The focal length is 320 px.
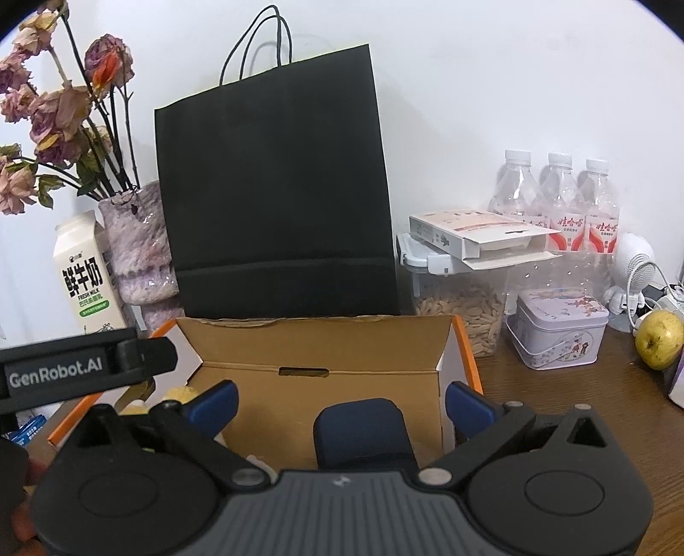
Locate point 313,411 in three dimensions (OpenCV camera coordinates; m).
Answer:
(-0.029, 0.099, 0.295)

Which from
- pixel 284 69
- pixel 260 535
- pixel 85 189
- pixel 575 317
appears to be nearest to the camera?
pixel 260 535

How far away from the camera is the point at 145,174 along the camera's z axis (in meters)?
0.402

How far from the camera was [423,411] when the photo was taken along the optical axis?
0.911 ft

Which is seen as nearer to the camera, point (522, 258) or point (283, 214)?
point (522, 258)

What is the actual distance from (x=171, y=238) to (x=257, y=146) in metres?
0.148

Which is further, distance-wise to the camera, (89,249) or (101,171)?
(89,249)

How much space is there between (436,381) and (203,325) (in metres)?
0.268

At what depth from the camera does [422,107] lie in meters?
0.320

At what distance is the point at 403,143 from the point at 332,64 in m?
0.153

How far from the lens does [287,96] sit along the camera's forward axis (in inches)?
9.48

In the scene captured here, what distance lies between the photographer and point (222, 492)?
53 millimetres

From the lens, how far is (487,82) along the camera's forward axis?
287mm

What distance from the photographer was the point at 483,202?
1.192ft

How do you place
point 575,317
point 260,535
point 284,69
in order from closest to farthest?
point 260,535
point 284,69
point 575,317

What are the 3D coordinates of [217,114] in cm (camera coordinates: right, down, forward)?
(-12.7, -19.6, 26.0)

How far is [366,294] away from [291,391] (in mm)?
128

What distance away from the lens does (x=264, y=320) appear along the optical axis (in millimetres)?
333

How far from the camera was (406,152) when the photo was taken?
350 millimetres

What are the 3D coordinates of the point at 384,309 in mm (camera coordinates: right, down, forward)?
(41, 1, 311)

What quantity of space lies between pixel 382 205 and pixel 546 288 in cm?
23.5

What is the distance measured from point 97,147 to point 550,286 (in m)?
0.586

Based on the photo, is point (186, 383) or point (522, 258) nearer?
point (522, 258)
